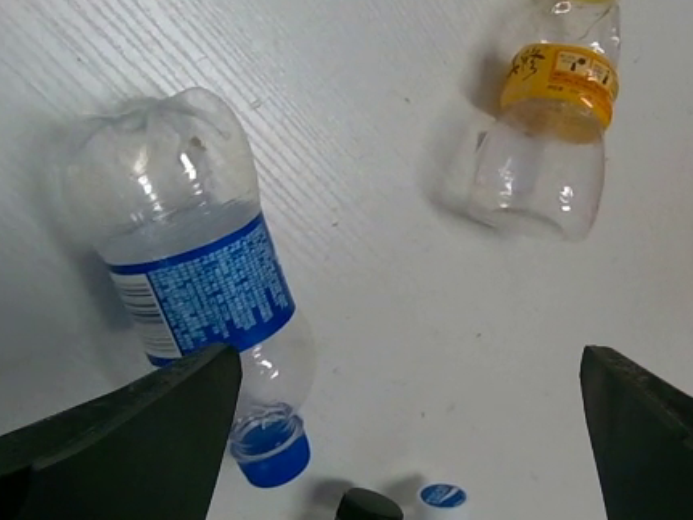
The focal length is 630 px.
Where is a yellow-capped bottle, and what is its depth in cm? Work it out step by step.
Location: (541, 173)
Edges: (507, 77), (614, 98)
Size in pixels = √((614 − 507)² + (98 − 77)²) = 109 px
Actual size ≈ 5.3 cm
Depth = focal length × actual size ÷ size in pixels = 630 × 5.3 ÷ 109 = 30.6 cm
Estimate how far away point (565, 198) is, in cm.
30.1
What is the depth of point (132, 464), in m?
0.100
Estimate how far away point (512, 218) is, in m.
0.318
